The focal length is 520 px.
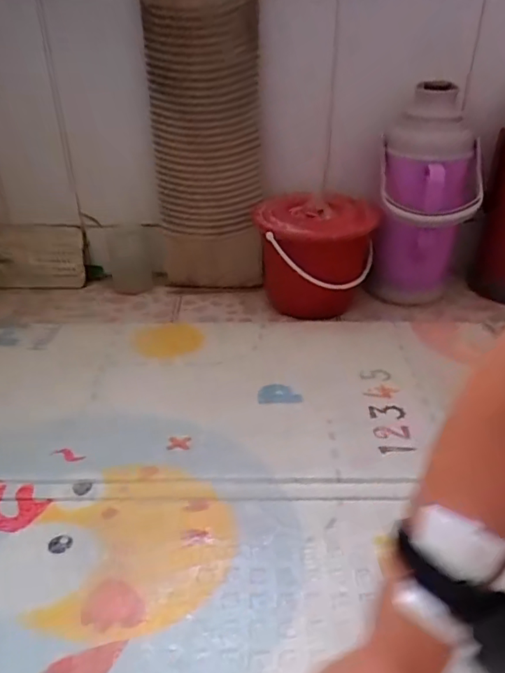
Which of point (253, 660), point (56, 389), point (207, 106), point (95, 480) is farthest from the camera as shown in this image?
point (207, 106)

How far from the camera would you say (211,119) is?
89.9 centimetres

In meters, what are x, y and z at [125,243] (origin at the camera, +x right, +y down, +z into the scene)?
(-0.285, -0.208, 1.159)

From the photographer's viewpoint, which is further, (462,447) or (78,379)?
(78,379)

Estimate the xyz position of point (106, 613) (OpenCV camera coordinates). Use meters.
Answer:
(-0.136, 0.258, 0.482)

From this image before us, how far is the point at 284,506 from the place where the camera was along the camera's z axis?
1.904 feet

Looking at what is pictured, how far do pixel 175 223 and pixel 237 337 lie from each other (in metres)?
0.42

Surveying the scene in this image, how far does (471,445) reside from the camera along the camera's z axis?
329mm

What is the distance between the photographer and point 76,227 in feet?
3.74

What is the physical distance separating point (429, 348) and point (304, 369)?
23.6cm

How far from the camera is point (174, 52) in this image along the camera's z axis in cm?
59.4

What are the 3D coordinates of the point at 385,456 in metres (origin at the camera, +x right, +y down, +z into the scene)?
(0.166, 0.150, 0.647)

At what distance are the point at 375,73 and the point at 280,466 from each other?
0.84 meters

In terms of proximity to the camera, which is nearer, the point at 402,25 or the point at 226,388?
the point at 226,388

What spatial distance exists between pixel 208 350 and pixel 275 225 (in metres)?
0.26

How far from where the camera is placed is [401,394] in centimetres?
75.3

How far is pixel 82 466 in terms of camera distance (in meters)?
0.64

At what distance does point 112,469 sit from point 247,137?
71.1cm

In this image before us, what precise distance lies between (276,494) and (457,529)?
0.30 metres

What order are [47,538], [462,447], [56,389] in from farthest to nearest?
1. [56,389]
2. [47,538]
3. [462,447]

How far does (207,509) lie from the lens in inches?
22.90

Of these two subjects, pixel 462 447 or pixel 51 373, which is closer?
pixel 462 447

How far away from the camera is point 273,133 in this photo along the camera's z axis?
3.627 ft
